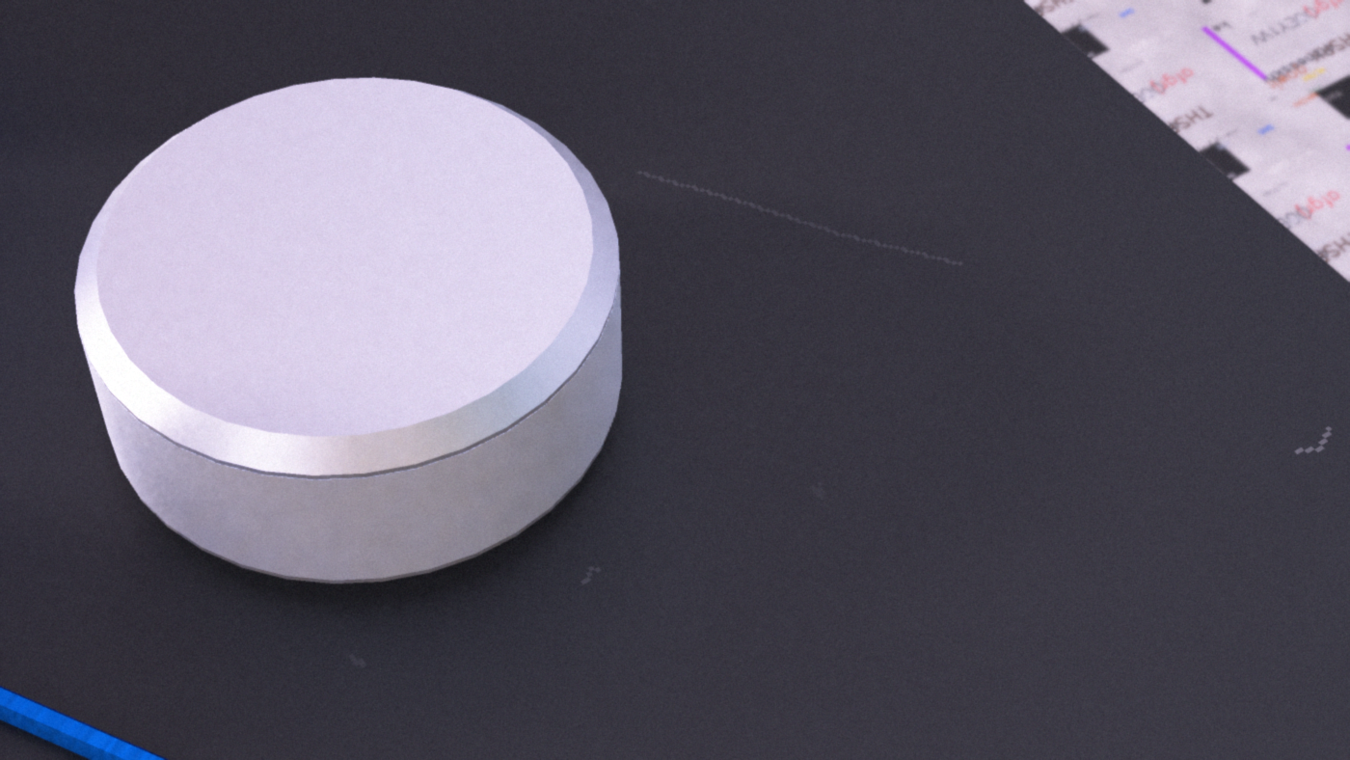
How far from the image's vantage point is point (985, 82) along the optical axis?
437 mm

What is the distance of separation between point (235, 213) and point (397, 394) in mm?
47

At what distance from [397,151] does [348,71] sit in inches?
2.75

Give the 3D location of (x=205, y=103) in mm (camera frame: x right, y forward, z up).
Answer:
(-88, 433, 52)

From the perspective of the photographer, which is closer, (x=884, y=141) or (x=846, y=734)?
(x=846, y=734)

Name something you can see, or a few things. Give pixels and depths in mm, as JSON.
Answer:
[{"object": "can", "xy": [354, 328], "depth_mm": 350}]

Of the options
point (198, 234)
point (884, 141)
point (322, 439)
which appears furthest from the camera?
point (884, 141)

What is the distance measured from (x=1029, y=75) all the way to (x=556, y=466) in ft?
0.447

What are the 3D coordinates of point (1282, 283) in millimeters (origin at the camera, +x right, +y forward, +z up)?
(106, 404, 17)

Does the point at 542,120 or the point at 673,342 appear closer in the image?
the point at 673,342

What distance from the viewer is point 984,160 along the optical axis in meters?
0.424

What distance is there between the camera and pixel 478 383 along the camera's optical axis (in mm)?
343

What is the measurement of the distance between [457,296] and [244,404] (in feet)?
0.121

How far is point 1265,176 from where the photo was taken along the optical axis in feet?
5.807

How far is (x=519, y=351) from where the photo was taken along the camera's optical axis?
34.7 centimetres

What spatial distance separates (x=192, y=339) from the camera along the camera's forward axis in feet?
1.141

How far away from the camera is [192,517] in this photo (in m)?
0.355

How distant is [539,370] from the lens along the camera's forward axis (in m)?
0.346
